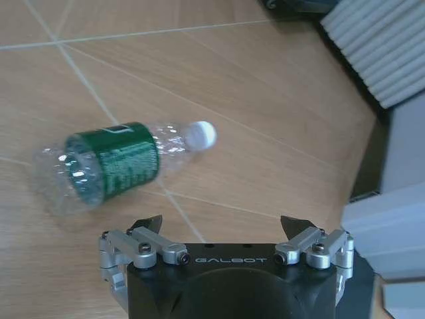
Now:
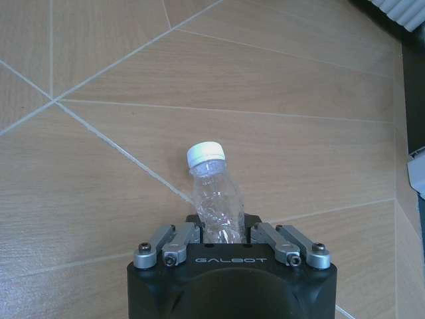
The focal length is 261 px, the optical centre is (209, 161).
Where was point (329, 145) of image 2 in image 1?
[280, 166]
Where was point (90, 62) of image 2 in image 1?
[99, 26]
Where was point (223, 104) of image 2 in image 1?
[199, 99]
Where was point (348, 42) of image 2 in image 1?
[328, 97]
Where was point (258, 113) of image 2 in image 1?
[227, 118]
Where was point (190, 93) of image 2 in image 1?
[174, 81]
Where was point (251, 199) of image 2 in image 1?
[195, 178]
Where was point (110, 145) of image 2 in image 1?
[91, 92]
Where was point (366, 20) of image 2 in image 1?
[351, 87]
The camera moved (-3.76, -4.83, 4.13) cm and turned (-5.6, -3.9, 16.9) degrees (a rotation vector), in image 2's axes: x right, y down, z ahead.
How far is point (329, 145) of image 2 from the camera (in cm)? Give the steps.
Same point in image 1: (280, 166)
Lens distortion: small
Without the rotation = (280, 166) rotated by (5.6, 3.9, -16.9) degrees = (294, 117)
Shift in x = 294 - 329 = -35 px
Pixels from centre = 294 - 209 = 85 px
Depth = (focal length · move right - pixels from centre · move ahead) / shift = (261 · (-3.76) - 85 · 4.13) / (-35) = (-981.36 - 351.05) / (-35) = -1332.41 / (-35) = 38.1 cm
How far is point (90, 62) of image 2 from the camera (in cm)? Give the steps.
Same point in image 1: (99, 26)
Lens distortion: small
Without the rotation = (99, 26) rotated by (5.6, 3.9, -16.9) degrees = (76, 34)
Shift in y = 34 - 62 = -28 px
Pixels from centre = 34 - 161 = -127 px
Depth = (focal length · move down - pixels from centre · move ahead) / shift = (261 · (-4.83) - (-127) · 4.13) / (-28) = (-1260.63 - (-524.51)) / (-28) = -736.12 / (-28) = 26.3 cm
